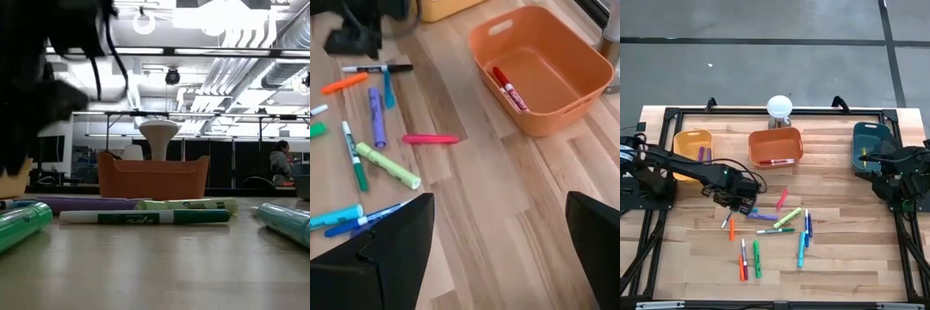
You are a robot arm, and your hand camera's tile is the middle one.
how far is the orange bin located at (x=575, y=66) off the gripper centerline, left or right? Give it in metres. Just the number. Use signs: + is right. 0.143
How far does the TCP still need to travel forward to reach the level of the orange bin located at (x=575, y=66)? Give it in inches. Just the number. 14.4
